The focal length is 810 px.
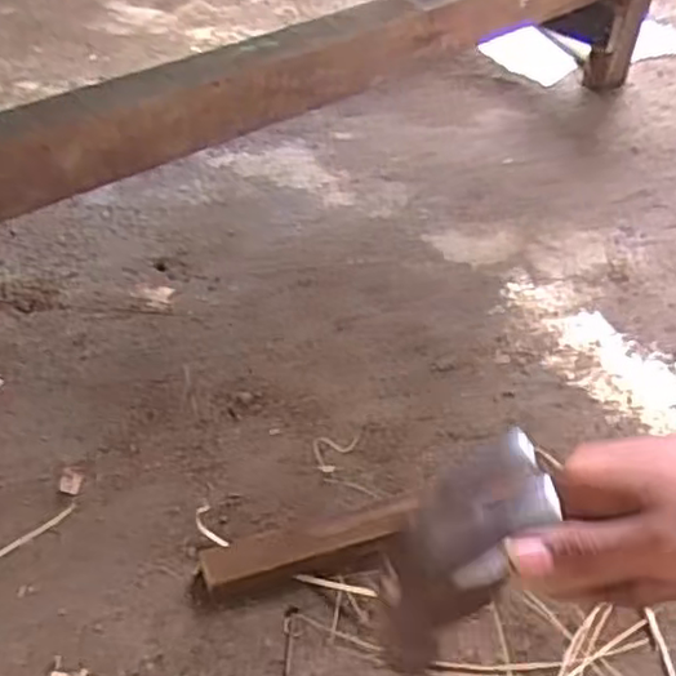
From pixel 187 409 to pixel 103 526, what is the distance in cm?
12.0

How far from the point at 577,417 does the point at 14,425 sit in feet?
1.466

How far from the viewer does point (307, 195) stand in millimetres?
856

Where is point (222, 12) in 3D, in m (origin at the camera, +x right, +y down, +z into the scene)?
(-0.156, -0.440, 1.122)

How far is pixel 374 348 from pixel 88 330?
0.247m

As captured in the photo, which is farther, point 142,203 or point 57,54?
point 57,54

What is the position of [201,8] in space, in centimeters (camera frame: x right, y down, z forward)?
(-18.5, -44.6, 112.5)

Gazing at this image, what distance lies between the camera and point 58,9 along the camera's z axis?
1.109m

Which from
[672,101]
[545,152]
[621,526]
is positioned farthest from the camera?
[672,101]

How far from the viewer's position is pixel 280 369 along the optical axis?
688mm

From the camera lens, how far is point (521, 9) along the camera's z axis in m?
0.878

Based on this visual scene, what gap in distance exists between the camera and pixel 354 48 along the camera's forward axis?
71.7cm

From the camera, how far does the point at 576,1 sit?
0.925m

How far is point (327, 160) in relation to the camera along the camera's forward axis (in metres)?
0.905

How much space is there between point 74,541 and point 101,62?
0.671 m

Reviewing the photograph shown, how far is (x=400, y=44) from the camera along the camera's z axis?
2.480 ft

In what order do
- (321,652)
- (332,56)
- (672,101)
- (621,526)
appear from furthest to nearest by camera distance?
(672,101) > (332,56) > (321,652) > (621,526)

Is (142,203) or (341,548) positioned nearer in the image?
(341,548)

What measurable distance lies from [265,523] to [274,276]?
268 millimetres

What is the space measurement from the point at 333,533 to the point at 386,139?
1.771 feet

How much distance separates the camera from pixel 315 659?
0.505m

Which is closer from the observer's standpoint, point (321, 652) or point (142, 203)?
point (321, 652)

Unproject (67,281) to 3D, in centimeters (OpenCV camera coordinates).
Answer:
(-24.4, -5.0, 73.7)
